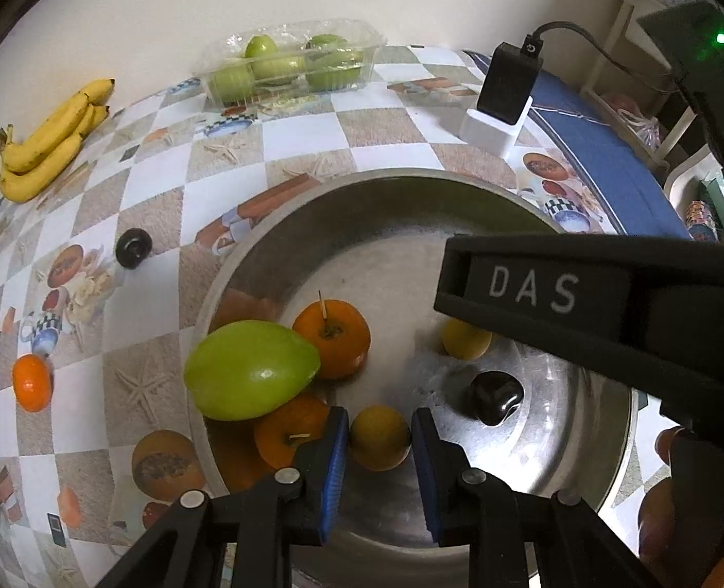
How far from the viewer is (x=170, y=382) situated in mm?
150

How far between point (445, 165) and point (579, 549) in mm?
248

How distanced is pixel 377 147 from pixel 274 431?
21.6 cm

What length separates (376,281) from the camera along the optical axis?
0.179 metres

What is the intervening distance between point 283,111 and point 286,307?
20.4 cm

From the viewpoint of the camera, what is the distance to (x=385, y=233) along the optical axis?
0.621 feet

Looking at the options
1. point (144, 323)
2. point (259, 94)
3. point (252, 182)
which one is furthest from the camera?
point (259, 94)

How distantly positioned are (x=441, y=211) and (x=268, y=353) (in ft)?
0.445

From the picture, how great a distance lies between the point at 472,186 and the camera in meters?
0.177

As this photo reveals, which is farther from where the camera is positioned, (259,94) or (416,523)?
(259,94)

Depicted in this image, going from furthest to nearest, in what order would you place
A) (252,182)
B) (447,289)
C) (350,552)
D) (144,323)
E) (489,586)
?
1. (252,182)
2. (144,323)
3. (350,552)
4. (447,289)
5. (489,586)

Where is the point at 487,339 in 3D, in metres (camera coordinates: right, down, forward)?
(0.062, 0.022, 0.147)

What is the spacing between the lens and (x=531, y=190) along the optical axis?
226mm

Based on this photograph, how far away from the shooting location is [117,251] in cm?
16.5

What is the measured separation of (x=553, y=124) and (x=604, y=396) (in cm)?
31.9

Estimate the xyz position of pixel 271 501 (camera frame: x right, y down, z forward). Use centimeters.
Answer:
(-2.1, 4.7, 5.9)

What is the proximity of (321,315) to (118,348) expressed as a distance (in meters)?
0.141

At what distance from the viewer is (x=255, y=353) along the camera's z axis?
0.107 metres

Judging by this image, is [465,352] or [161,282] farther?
[161,282]

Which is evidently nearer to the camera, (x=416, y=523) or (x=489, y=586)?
(x=489, y=586)

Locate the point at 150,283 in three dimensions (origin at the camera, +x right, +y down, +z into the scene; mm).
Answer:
(-140, -11, 176)

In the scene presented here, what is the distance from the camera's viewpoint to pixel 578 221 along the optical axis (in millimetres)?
216

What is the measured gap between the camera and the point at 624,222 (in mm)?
226
